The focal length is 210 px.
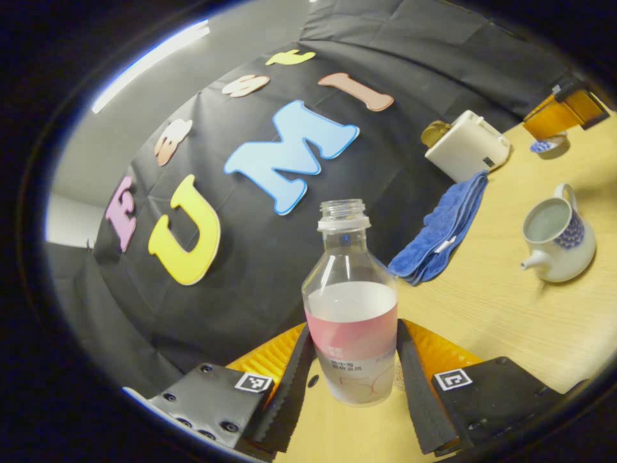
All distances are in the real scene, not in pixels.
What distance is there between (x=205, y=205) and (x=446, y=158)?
799 millimetres

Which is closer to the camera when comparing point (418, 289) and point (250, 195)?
point (418, 289)

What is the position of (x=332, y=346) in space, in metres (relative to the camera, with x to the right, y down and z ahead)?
(0.011, 0.076, 0.102)

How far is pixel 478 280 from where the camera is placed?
8.73 inches

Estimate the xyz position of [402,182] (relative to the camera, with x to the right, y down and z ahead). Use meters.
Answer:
(0.298, -0.183, 0.601)

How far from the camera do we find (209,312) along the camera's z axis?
617 mm

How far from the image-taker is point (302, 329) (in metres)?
0.126

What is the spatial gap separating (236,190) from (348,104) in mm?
544

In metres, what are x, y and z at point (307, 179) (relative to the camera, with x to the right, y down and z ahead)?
(-0.007, -0.186, 0.629)

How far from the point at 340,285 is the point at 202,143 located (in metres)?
0.888

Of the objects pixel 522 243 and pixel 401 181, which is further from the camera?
pixel 401 181

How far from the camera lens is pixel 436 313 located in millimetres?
258

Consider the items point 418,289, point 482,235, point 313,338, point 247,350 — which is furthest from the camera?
point 247,350

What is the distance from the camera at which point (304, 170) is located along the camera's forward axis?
2.053ft

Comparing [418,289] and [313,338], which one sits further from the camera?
[418,289]

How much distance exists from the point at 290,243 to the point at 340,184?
0.848 ft

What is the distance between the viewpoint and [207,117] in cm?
72.3

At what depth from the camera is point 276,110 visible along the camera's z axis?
0.666 metres

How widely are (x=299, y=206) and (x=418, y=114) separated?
0.636 meters

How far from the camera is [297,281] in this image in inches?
24.10

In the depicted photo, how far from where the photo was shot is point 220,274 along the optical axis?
63.3cm

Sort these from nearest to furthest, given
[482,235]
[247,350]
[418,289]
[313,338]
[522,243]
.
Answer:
[313,338]
[522,243]
[482,235]
[418,289]
[247,350]

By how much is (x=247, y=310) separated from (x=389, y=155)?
2.466ft
